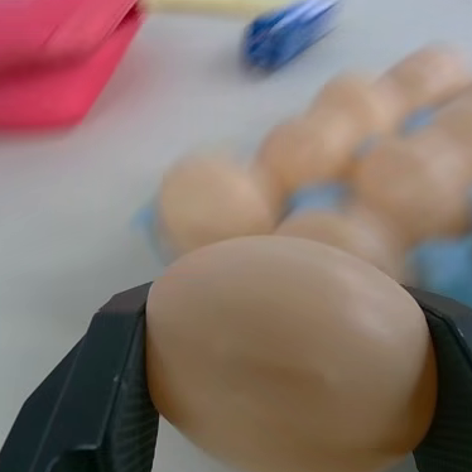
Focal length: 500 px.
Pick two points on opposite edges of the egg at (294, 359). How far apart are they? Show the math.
Actual size ≈ 4.4 cm
Edges: (147, 359), (433, 359)
Apparent size = 433 - 147 = 286 px
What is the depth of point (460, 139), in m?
0.191
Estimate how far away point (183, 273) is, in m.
0.082
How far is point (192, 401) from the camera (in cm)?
7.4
